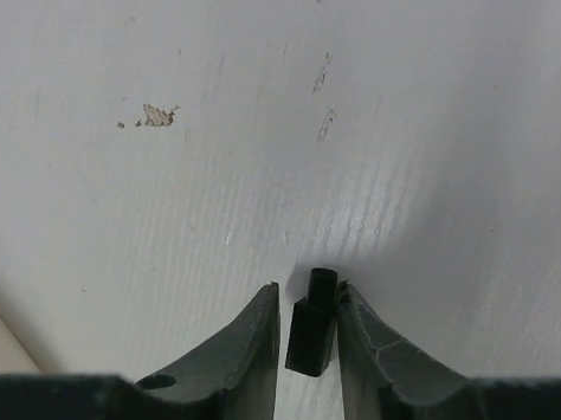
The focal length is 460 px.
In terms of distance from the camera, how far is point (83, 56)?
188 millimetres

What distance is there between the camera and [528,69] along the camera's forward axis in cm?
12.4

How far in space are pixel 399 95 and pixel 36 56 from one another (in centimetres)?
15.0

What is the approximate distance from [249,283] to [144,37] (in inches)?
3.83

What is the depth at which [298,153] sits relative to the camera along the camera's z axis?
153 mm

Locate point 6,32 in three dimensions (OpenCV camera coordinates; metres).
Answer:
(-0.114, -0.074, 0.204)

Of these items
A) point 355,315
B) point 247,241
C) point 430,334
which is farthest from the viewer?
point 247,241

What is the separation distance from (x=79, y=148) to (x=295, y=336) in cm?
11.6

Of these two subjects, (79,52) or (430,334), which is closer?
(430,334)

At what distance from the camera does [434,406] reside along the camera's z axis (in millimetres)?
36

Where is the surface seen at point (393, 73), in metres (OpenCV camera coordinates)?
(0.034, -0.041, 0.139)

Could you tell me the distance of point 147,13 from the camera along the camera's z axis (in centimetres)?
17.4

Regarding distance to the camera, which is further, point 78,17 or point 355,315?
point 78,17

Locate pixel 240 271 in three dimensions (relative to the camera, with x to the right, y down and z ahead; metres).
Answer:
(-0.014, 0.022, 0.165)

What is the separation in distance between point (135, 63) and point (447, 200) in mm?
123

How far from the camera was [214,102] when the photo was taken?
165 mm

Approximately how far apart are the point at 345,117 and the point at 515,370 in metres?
0.092

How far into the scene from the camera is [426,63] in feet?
0.442

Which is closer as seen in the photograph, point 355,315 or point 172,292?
point 355,315

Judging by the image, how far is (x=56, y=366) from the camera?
8.14 inches

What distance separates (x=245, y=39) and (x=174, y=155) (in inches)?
1.89

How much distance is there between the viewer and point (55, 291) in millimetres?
204

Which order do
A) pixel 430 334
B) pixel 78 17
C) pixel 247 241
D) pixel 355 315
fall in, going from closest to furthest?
pixel 355 315, pixel 430 334, pixel 247 241, pixel 78 17
